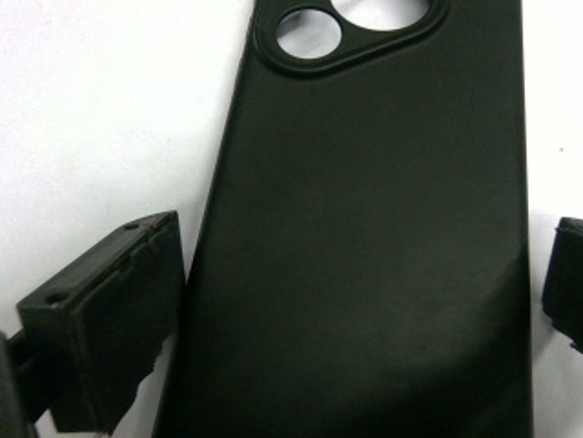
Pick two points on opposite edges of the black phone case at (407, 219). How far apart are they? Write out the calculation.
Actual size: about 7.2 cm
Edge pixels: (204, 219), (525, 219)
Size in the image = 525 - 204 = 321 px
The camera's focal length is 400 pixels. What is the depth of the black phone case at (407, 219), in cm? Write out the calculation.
Depth = focal length * actual size / size in the image = 400 * 7.2 / 321 = 9.0 cm
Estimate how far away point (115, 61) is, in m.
0.117
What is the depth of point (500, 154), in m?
0.091
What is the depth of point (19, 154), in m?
0.107
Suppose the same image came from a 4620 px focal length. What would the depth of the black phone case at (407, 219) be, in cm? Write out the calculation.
Depth = focal length * actual size / size in the image = 4620 * 7.2 / 321 = 103.6 cm
